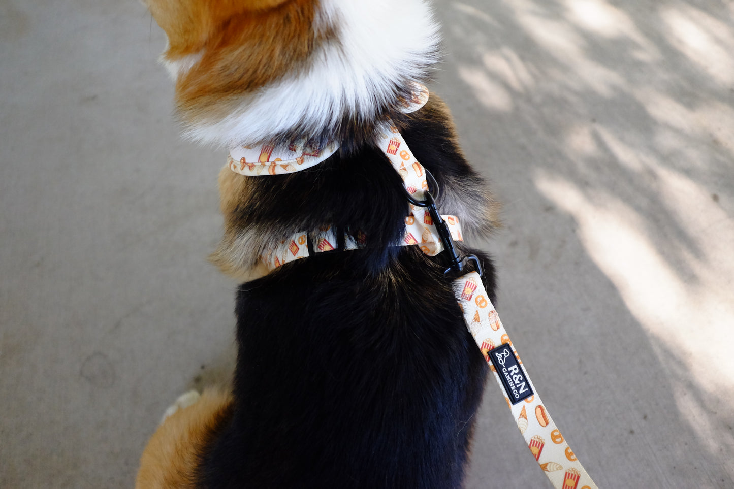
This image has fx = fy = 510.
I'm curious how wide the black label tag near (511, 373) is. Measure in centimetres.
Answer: 1.6 centimetres.
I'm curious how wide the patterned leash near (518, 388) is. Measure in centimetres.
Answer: 2.0 centimetres.
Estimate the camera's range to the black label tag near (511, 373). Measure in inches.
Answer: 13.3 inches.
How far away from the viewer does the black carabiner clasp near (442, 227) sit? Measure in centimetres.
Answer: 35.0 centimetres.
